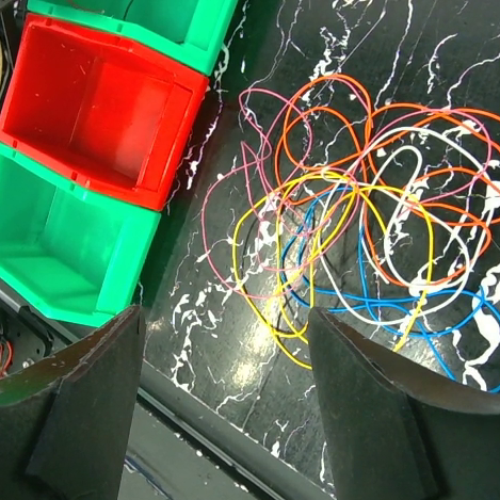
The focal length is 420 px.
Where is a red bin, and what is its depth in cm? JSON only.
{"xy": [101, 109], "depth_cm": 43.6}
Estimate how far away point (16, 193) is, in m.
0.432
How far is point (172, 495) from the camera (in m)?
0.397
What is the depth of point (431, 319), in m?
0.288
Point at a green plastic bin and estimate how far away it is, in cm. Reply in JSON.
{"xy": [66, 244], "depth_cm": 46.6}
